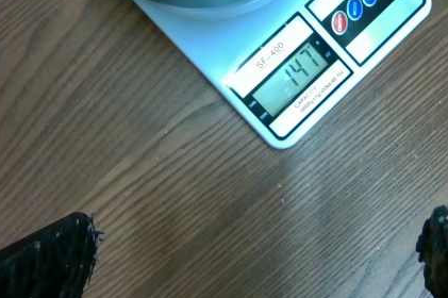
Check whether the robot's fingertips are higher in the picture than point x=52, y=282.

Yes.

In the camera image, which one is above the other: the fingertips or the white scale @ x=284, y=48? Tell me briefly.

The white scale @ x=284, y=48 appears above the fingertips in the camera image.

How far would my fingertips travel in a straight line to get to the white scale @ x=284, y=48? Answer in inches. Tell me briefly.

Distance is 6.0 in.

